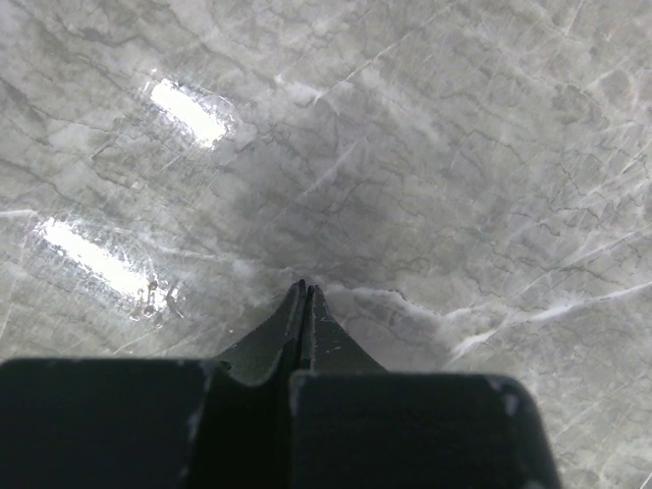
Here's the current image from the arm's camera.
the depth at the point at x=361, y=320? 16 cm
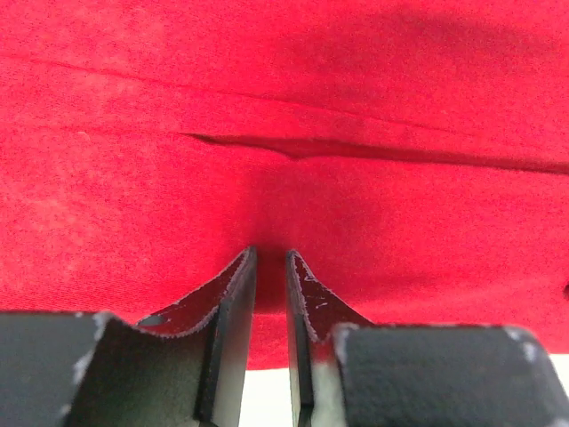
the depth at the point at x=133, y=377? 4 cm
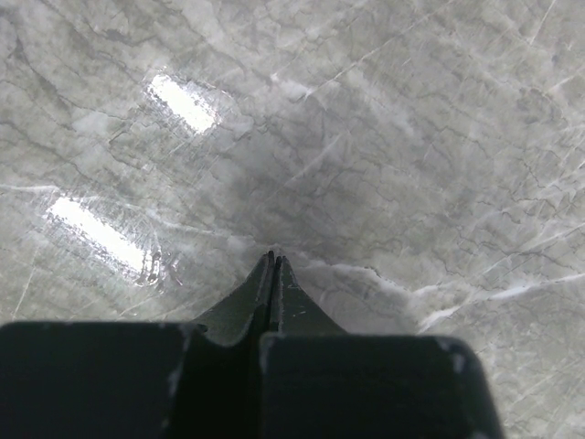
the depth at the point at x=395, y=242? 16 cm
